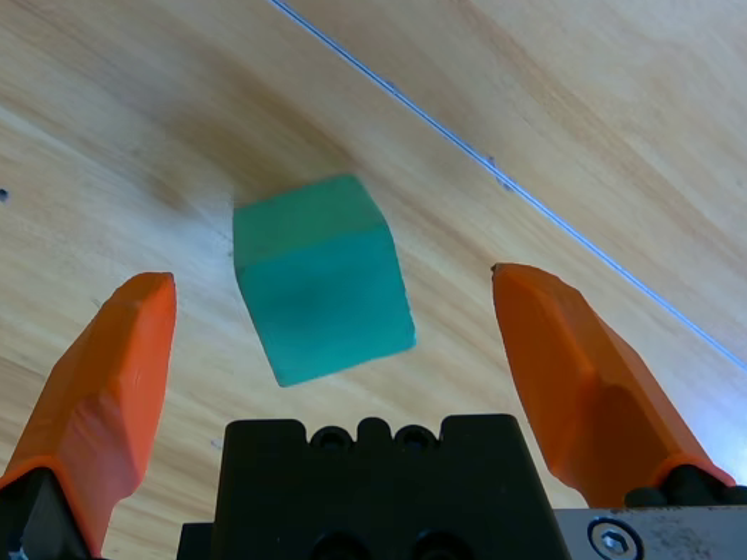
Teleop here, how wide is the green cube near <321, 278> so I can set the jaws? Measure in mm. Just the number. 40
Work out how far the green cube near <321, 278> is from the camera's viewpoint. Measure in mm. Just the number. 142
